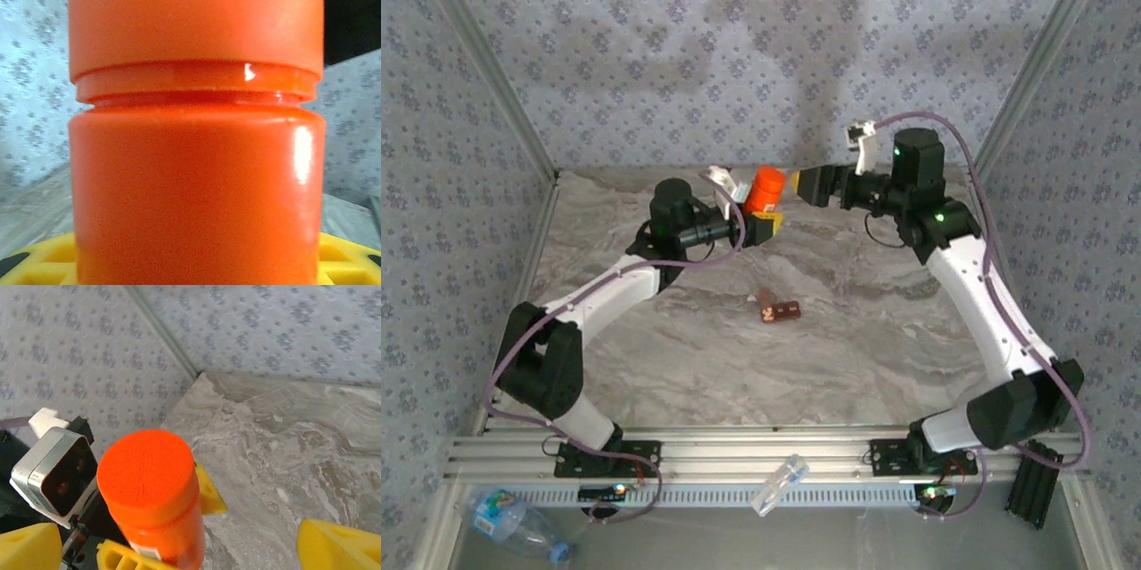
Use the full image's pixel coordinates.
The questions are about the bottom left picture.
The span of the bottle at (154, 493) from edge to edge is 0.048 meters.
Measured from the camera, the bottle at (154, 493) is 0.130 meters away.
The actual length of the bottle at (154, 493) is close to 0.077 meters.
